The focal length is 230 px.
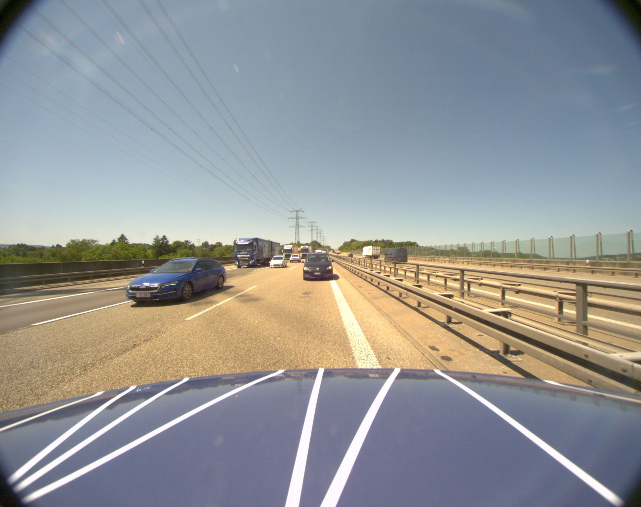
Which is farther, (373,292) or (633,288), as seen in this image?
(633,288)

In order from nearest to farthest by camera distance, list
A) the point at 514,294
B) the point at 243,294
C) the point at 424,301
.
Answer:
the point at 424,301
the point at 514,294
the point at 243,294

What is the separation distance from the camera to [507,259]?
1137 inches

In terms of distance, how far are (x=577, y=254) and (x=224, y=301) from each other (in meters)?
30.6

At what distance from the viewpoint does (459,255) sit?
129 ft

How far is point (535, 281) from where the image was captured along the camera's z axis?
14.0m

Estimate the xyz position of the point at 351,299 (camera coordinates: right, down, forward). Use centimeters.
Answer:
(104, 154, 802)

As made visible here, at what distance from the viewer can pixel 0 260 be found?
70287 mm

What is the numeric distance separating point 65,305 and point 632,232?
3487 centimetres

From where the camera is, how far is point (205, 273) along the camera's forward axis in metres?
9.33

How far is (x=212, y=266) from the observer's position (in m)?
10.3

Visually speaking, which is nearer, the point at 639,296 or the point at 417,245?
the point at 639,296

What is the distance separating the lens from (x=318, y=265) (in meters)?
13.1

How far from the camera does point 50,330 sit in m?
5.43

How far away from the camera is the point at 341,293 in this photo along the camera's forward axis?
29.9 feet

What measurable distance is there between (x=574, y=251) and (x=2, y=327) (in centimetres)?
3578

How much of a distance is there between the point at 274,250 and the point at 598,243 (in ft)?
126

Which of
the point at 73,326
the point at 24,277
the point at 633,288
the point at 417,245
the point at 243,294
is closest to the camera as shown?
the point at 73,326

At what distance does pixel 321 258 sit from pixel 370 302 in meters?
7.52

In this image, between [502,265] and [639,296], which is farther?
[502,265]

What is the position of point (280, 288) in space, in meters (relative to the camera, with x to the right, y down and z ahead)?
(-2.05, 1.60, 11.09)

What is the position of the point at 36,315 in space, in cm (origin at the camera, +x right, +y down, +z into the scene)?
(-886, 183, 699)

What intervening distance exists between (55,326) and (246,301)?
16.0 feet
